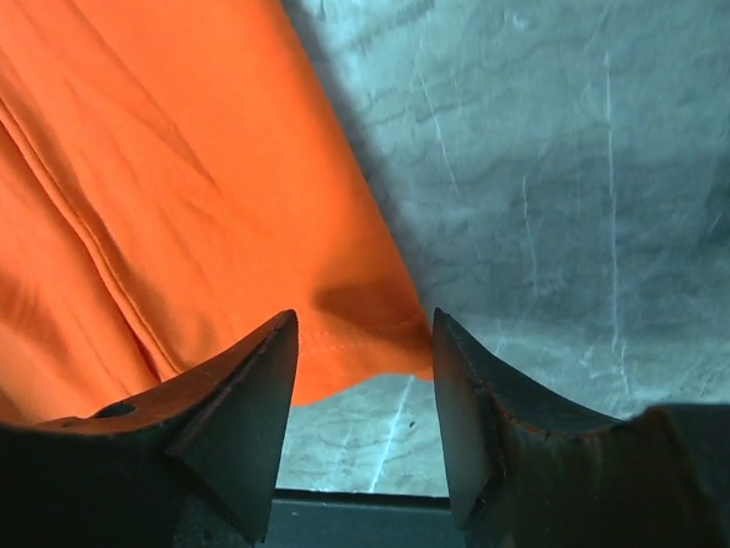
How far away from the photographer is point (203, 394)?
0.086 meters

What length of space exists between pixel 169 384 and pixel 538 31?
114mm

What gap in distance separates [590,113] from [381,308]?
8.2cm

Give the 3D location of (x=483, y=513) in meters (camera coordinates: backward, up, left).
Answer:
(-0.077, -0.038, -0.019)

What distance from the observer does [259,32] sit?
0.121 meters

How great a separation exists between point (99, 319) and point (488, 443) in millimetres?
158

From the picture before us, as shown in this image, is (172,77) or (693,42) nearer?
(693,42)

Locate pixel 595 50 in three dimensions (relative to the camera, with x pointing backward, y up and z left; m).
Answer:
(-0.113, 0.054, -0.055)

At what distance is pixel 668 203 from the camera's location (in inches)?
5.01

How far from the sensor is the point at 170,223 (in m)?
0.156

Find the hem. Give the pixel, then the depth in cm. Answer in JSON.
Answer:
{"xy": [346, 329], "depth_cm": 16.3}

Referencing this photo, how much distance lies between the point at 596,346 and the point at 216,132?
0.439 feet

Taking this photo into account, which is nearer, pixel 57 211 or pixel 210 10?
pixel 210 10

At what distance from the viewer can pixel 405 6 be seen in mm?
117

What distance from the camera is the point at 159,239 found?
0.160 metres

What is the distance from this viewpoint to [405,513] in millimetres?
215

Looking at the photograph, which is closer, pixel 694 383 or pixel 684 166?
pixel 684 166

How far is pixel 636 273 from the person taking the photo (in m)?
0.139
